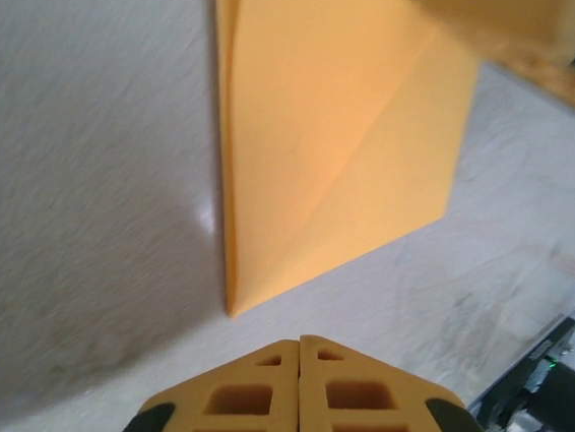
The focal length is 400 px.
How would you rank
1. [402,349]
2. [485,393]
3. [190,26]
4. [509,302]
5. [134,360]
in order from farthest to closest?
[485,393], [509,302], [402,349], [134,360], [190,26]

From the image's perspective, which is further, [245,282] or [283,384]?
[245,282]

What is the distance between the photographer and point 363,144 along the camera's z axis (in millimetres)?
110

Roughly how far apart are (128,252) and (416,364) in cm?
17.3

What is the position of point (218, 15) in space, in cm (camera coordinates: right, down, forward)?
(-1.3, -3.7, 7.2)

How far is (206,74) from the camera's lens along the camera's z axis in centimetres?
7.5

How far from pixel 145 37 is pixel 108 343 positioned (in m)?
0.06

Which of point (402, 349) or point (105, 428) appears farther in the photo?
point (402, 349)

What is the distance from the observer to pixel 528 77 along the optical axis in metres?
0.10

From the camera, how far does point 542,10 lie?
0.07 m

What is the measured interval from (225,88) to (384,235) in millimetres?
79

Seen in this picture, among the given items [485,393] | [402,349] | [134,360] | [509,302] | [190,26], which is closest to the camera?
[190,26]

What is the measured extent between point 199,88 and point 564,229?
0.30 metres

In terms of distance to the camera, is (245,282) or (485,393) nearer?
(245,282)

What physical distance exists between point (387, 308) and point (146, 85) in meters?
0.13

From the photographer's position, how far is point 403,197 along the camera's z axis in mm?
133

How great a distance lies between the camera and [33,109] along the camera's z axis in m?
0.06

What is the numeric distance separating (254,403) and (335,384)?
0.02m

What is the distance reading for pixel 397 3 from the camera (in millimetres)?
97

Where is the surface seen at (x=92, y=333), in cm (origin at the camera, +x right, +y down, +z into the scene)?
(-4.0, 2.4, 8.2)

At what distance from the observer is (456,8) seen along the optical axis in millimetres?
88

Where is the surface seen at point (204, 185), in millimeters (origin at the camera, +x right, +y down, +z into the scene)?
(-18, -6, 84)

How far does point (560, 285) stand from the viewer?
0.35m
